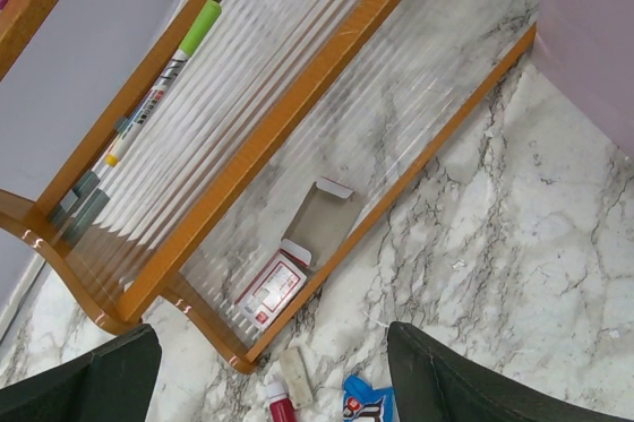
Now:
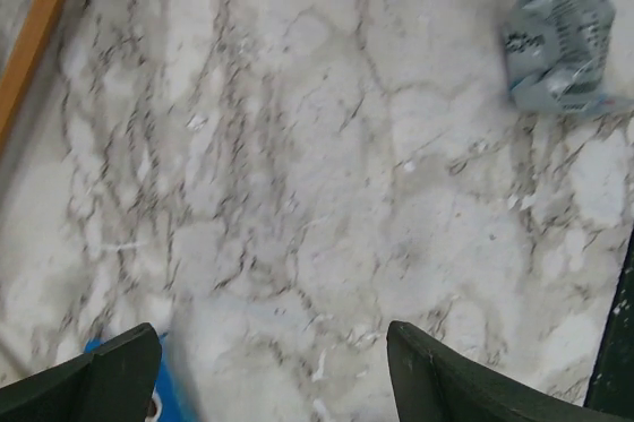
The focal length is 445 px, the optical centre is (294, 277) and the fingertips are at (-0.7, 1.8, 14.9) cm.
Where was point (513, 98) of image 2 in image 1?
out of view
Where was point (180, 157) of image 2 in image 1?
[442, 283]
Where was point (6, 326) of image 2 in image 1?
[309, 349]
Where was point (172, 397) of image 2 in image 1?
out of view
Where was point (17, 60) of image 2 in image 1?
[373, 213]
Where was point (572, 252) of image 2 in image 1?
out of view
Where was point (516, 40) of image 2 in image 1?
out of view
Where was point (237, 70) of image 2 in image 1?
[495, 240]
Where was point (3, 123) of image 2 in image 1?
[354, 242]
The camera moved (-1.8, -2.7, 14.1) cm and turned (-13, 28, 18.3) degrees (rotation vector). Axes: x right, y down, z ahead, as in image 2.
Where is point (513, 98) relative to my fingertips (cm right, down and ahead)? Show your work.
Match in image 1: out of view, so can't triangulate
Depth by eye ≈ 26.1 cm
Right of the camera ≈ 13.0 cm
Down from the camera ≈ -10.6 cm
From the fingertips = (right, down, depth) − fingertips = (13.0, -10.6, 26.1) − (-0.7, 1.8, 14.9) = (13.7, -12.4, 11.2) cm
Between the fingers? no
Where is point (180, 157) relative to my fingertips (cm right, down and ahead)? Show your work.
Match in image 1: (442, 283)
Lens distortion: small, but the shift is too small to rely on once the turn is undone
Depth by eye ≈ 24.3 cm
Right of the camera = (x − centre x) × depth ÷ focal length = (180 − 294) × 24.3 ÷ 445 = -6.2 cm
Down from the camera = (y − centre y) × depth ÷ focal length = (157 − 277) × 24.3 ÷ 445 = -6.6 cm
From the fingertips = (right, down, depth) − fingertips = (-6.2, -6.6, 24.3) − (-0.7, 1.8, 14.9) = (-5.5, -8.4, 9.4) cm
Between the fingers? no
